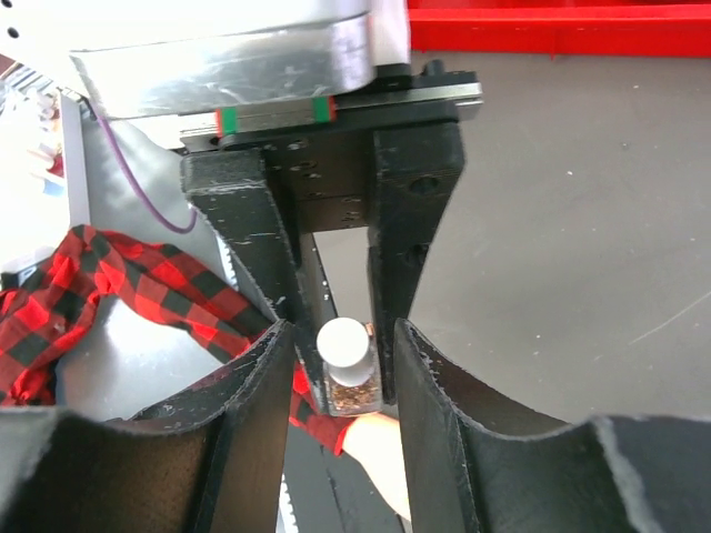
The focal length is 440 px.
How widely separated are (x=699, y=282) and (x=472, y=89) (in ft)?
1.284

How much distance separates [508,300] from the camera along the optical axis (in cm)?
43.9

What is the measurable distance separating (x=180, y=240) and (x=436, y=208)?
1.798 ft

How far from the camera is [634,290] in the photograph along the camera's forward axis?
0.401m

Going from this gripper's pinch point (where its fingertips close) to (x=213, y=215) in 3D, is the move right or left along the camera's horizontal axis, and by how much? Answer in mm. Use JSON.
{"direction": "left", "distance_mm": 33}

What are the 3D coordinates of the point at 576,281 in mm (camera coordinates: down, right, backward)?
(11, 214, -420)

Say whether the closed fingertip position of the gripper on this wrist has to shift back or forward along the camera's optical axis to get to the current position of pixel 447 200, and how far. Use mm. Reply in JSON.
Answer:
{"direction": "back", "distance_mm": 29}

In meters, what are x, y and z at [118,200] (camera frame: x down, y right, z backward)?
(-0.107, -0.363, -0.662)

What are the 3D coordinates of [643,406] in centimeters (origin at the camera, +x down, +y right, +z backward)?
(12.1, 25.6, -38.2)

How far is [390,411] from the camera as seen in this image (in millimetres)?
456

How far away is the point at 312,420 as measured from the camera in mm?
431

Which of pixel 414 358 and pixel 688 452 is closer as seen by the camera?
pixel 688 452

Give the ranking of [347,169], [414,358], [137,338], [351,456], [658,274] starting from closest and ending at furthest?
[414,358], [347,169], [658,274], [351,456], [137,338]

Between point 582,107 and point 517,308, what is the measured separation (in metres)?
0.221

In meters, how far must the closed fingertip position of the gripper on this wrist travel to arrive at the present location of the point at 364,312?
0.342

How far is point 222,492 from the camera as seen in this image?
0.065m

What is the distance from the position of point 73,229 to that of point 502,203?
570mm

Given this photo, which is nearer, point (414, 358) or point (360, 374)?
point (414, 358)

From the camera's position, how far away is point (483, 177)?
1.544 ft

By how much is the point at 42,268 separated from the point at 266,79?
736 millimetres

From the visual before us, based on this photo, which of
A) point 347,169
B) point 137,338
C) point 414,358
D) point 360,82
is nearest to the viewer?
point 360,82

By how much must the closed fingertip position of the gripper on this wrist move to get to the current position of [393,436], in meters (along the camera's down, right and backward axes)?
(0.141, 0.041, -0.270)

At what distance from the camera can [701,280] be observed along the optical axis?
384mm

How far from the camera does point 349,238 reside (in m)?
0.514

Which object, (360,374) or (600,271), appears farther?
(600,271)

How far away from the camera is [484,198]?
1.529 feet

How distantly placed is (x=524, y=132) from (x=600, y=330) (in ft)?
0.714
